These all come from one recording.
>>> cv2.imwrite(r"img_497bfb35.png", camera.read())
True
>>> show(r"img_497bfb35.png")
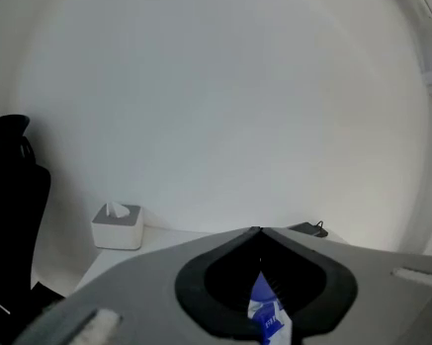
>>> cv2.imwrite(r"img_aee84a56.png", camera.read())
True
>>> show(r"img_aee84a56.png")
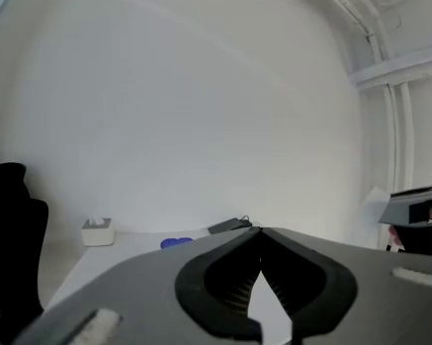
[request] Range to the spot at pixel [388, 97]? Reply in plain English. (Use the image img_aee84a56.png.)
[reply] From where the picture was taken, the spot at pixel [388, 97] is about 72.4 cm away.
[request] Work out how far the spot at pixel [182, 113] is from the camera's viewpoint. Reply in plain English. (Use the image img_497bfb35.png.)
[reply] The spot at pixel [182, 113] appears at a camera distance of 40.5 cm.
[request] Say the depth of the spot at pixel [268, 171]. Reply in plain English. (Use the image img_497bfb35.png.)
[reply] Measured from the camera, the spot at pixel [268, 171] is 45.4 cm away.
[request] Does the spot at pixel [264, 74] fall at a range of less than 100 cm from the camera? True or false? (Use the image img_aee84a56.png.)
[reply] true
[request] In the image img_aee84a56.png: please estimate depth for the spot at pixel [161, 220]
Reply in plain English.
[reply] The depth of the spot at pixel [161, 220] is 68.9 cm.
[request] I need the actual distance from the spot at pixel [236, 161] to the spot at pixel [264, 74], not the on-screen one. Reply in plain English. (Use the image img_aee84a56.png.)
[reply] The direct distance between the spot at pixel [236, 161] and the spot at pixel [264, 74] works out to 53.1 cm.
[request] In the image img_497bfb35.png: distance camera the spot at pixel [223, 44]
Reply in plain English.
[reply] Judging by eye, the spot at pixel [223, 44] is 35.5 cm from the camera.
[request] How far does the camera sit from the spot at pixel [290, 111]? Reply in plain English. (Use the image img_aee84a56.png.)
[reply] In camera coordinates, the spot at pixel [290, 111] has a depth of 77.5 cm.
